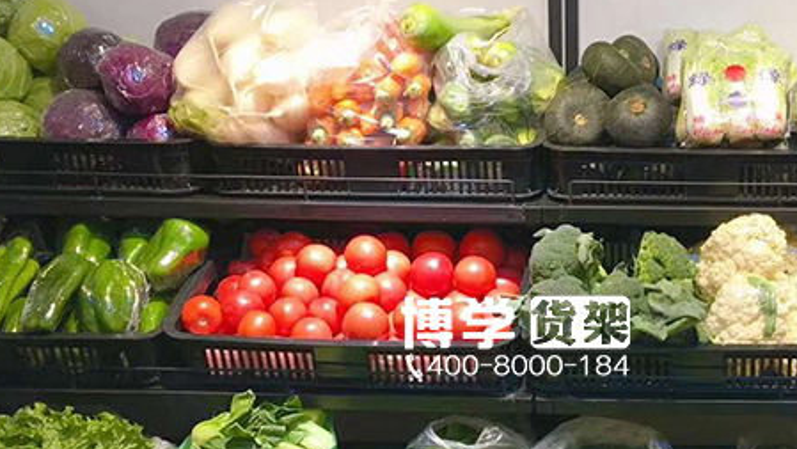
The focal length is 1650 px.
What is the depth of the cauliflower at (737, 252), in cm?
366.0
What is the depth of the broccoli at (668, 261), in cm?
372.9
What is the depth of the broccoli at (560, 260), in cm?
368.9
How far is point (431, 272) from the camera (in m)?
3.859
